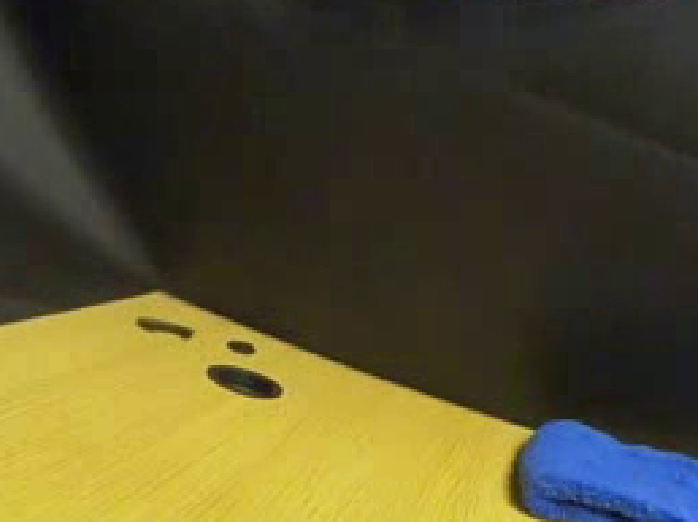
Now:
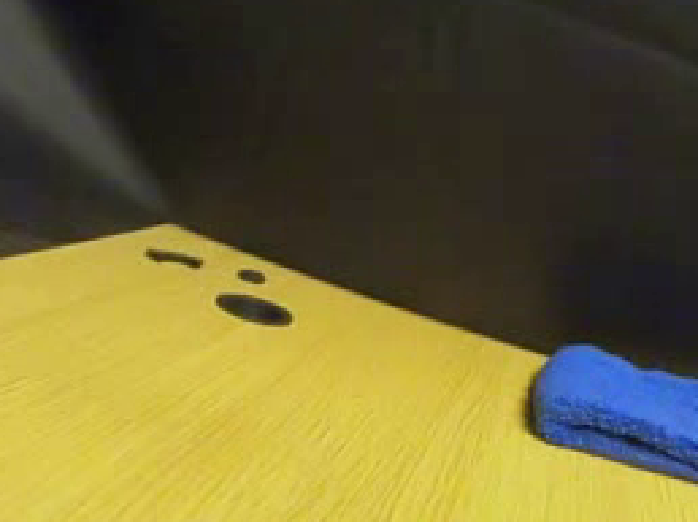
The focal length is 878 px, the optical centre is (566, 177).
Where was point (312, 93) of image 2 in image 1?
[303, 168]
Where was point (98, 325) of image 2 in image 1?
[93, 397]
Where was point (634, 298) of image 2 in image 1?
[616, 374]
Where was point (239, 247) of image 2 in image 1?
[228, 316]
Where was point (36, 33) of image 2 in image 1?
[31, 97]
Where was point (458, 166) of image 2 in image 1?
[445, 243]
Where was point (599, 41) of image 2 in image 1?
[586, 124]
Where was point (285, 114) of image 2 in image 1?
[276, 188]
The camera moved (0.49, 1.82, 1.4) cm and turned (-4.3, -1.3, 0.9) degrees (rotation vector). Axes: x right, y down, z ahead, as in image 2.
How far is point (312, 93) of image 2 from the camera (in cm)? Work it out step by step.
In image 1: (303, 168)
Lens distortion: too large to triangulate
Depth ~ 64.9 cm
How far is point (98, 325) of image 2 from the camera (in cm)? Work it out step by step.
In image 1: (93, 397)
Lens distortion: too large to triangulate
Depth ~ 42.8 cm
